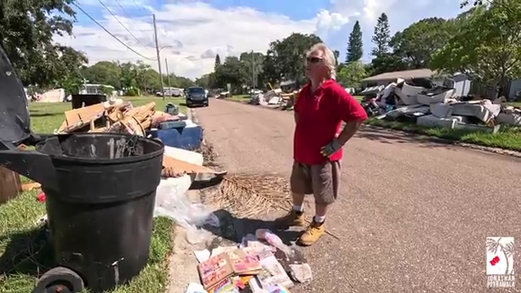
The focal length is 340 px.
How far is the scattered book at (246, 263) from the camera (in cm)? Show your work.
Opposite edges: (229, 262), (259, 262)
Actual size ≈ 23.6 cm
Size in pixels = 259 - 229 = 30 px
Distance = focal length * actual size / size in pixels = 340 * 23.6 / 30 = 267.5 cm
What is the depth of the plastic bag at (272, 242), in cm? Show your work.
Opposite edges: (256, 230), (294, 253)
Actual size ≈ 41.5 cm
Size in pixels = sqrt((294 - 256)^2 + (253 - 230)^2) = 44 px
Distance = focal length * actual size / size in pixels = 340 * 41.5 / 44 = 320.7 cm
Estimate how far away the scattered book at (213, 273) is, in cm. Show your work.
Opposite edges: (200, 280), (230, 261)
Actual size ≈ 26.9 cm
Size in pixels = sqrt((230 - 200)^2 + (280 - 261)^2) = 36 px
Distance = focal length * actual size / size in pixels = 340 * 26.9 / 36 = 254.1 cm
